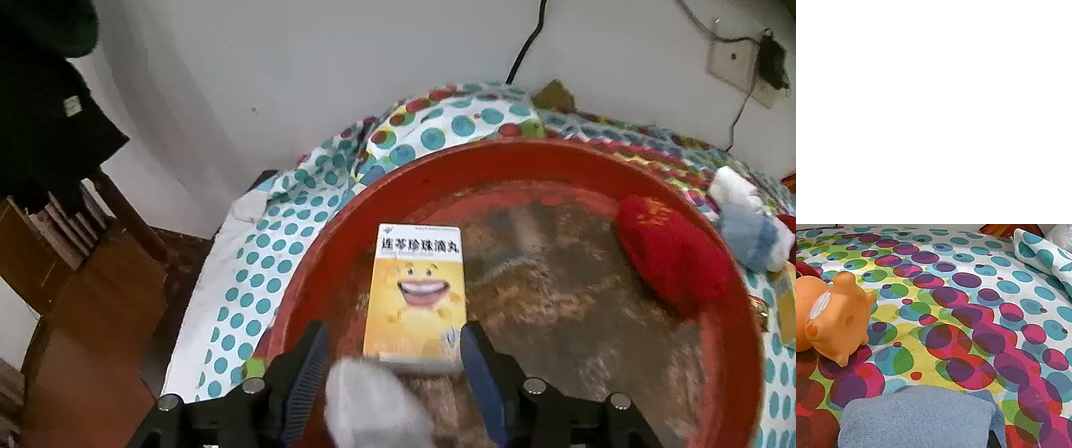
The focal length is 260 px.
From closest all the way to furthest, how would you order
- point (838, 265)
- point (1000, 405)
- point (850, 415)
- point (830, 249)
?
1. point (850, 415)
2. point (1000, 405)
3. point (838, 265)
4. point (830, 249)

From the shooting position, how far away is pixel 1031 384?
0.158 metres

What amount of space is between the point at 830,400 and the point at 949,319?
106 mm

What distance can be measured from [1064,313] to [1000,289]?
67mm

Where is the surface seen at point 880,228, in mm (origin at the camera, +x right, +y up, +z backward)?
(-73, 153, -336)

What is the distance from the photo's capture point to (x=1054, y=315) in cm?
21.9

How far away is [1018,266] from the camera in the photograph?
0.282 metres

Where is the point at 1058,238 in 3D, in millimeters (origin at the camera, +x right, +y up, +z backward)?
(145, 120, -265)

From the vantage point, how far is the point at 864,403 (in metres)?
0.100

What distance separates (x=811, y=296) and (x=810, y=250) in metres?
0.180

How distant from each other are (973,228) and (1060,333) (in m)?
0.219

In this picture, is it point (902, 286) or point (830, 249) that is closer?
point (902, 286)

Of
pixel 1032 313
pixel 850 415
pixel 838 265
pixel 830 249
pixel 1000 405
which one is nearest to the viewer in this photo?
pixel 850 415

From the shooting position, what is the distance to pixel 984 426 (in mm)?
104

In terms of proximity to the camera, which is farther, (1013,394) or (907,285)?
(907,285)

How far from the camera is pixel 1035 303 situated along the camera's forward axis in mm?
229

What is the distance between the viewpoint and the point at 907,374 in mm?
156

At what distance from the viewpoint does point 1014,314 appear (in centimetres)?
21.1

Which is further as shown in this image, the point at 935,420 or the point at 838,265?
the point at 838,265

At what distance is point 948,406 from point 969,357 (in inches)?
2.73

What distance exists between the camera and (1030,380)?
0.525 feet

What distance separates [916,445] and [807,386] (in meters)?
0.091

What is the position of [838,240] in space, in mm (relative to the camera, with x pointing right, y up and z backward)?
(-121, 128, -304)
